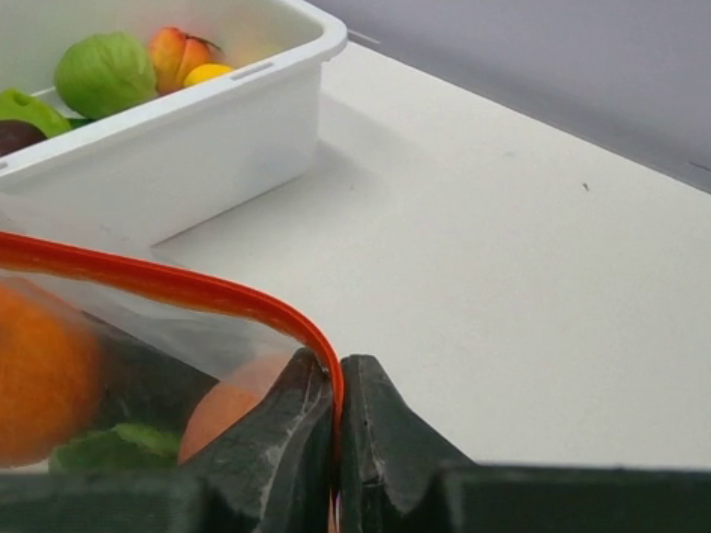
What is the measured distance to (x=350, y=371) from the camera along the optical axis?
0.13 meters

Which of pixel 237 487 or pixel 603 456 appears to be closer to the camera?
pixel 237 487

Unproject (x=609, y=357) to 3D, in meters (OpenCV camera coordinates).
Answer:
(0.189, 0.068, 0.483)

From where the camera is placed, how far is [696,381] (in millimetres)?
467

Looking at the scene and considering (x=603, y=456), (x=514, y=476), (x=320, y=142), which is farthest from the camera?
(x=320, y=142)

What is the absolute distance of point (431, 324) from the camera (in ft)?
1.66

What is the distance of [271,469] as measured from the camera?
3.28 inches

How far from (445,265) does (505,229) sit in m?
0.07

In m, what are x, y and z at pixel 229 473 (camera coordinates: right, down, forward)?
(-0.016, 0.026, 0.082)

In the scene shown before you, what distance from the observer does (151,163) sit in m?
0.49

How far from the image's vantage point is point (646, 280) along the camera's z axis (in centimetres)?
54.0

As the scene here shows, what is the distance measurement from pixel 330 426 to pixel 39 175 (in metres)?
0.39

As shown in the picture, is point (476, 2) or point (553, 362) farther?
point (476, 2)

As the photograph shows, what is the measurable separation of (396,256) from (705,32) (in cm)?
35.4

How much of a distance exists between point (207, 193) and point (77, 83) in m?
0.20

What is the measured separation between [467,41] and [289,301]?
1.417 ft

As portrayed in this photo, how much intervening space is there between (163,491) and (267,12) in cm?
63.6

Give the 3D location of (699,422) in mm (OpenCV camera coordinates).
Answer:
(236, 107, 442)

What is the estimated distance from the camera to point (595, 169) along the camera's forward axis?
25.57 inches

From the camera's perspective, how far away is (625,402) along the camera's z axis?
45.4 cm

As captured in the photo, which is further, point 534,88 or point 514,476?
point 534,88

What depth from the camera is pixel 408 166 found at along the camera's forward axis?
25.71 inches

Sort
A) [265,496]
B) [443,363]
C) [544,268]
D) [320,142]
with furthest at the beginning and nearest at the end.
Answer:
[320,142] > [544,268] > [443,363] > [265,496]
